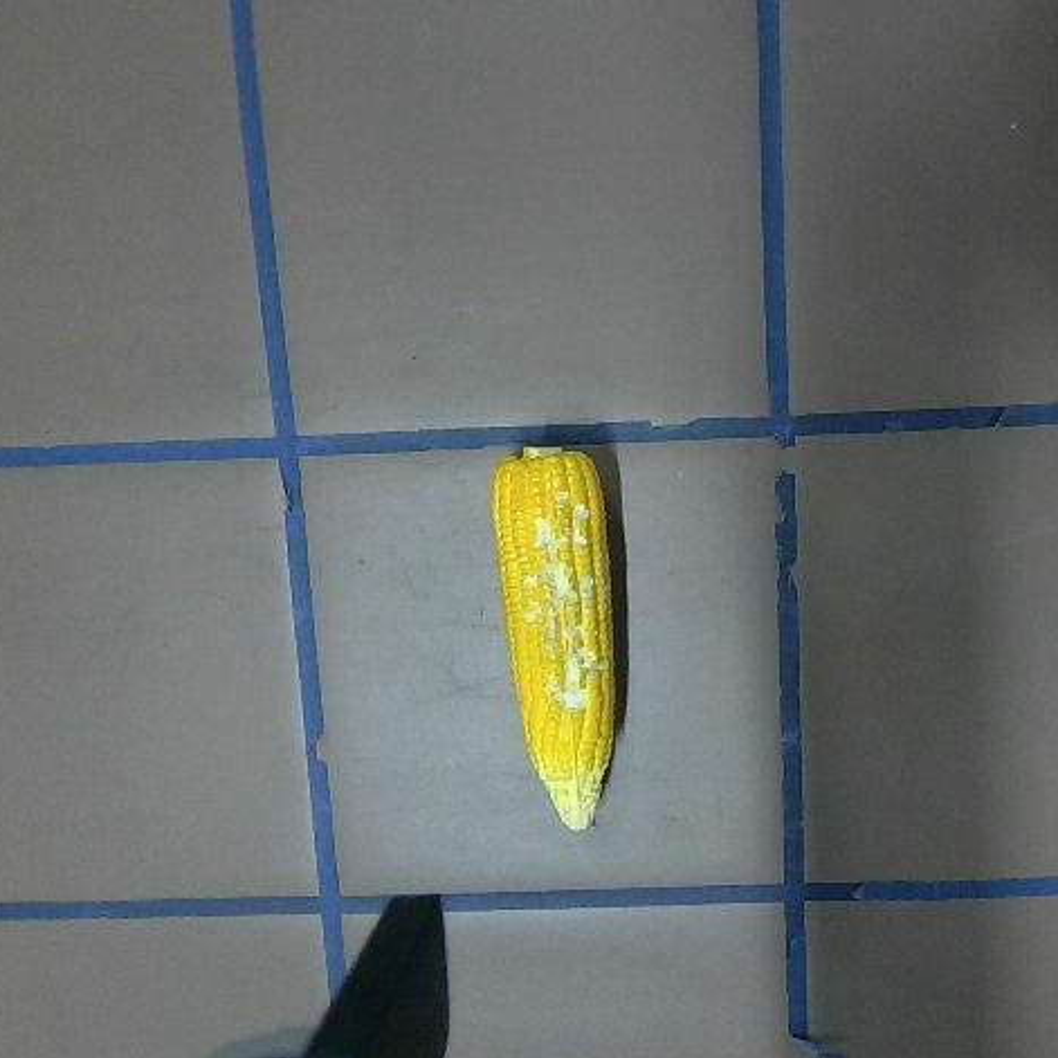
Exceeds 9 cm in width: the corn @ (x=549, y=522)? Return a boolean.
False
